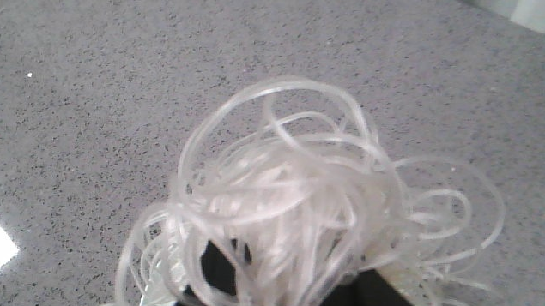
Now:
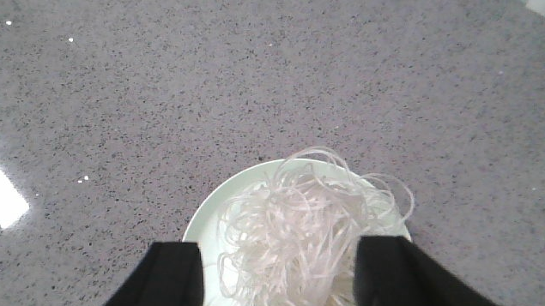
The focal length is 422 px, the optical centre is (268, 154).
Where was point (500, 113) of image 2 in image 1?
[497, 132]
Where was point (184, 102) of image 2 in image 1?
[149, 135]
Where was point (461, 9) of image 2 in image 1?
[444, 25]
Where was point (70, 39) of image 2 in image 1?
[29, 74]
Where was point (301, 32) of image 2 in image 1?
[277, 56]
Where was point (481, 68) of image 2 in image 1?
[471, 85]
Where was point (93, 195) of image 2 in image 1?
[44, 246]
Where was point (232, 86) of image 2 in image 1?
[203, 116]
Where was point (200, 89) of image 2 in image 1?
[168, 121]
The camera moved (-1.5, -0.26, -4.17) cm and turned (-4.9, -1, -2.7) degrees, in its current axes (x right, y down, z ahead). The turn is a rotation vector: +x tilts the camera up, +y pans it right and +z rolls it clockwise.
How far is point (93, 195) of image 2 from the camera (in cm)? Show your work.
Same point in image 1: (44, 246)
Lens distortion: small
Corrected for the turn = (44, 246) rotated by (4.9, 1, 2.7) degrees = (53, 198)
Shift in x = 53 - 93 = -40 px
Pixels from centre = 53 - 268 = -215 px
Depth = (focal length * move right - pixels from centre * move ahead) / shift = (422 * (-1.5) - (-215) * (-4.17)) / (-40) = (-633 - 896.55) / (-40) = -1529.55 / (-40) = 38.2 cm
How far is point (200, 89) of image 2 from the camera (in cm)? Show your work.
Same point in image 1: (168, 121)
Lens distortion: small
Corrected for the turn = (168, 121) rotated by (4.9, 1, 2.7) degrees = (177, 80)
Shift in x = 177 - 200 = -23 px
Pixels from centre = 177 - 268 = -91 px
Depth = (focal length * move right - pixels from centre * move ahead) / shift = (422 * (-1.5) - (-91) * (-4.17)) / (-23) = (-633 - 379.47) / (-23) = -1012.47 / (-23) = 44.0 cm
